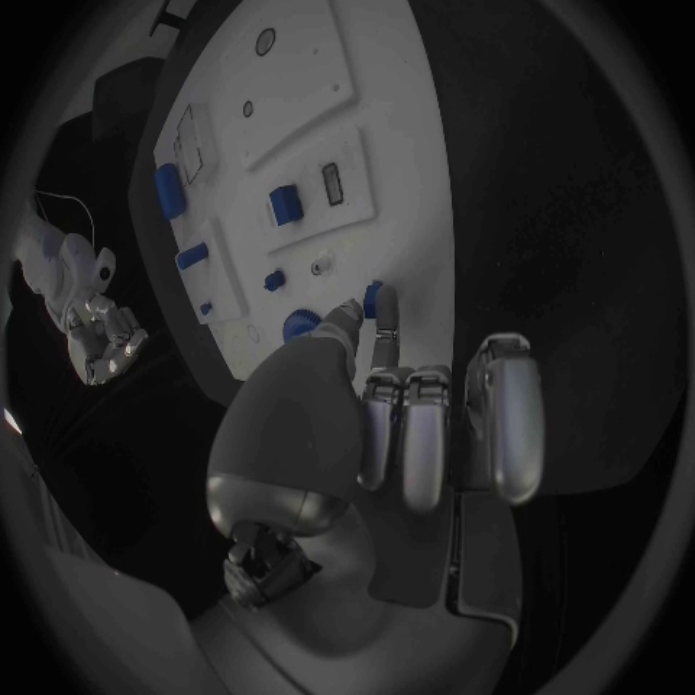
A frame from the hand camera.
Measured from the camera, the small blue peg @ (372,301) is 133 millimetres away.
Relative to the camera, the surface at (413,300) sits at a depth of 143 millimetres.
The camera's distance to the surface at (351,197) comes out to 117 millimetres.
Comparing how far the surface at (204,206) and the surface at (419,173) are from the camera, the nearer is the surface at (419,173).
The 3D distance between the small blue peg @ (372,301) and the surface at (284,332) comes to 110 millimetres.
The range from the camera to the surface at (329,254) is 153 millimetres.
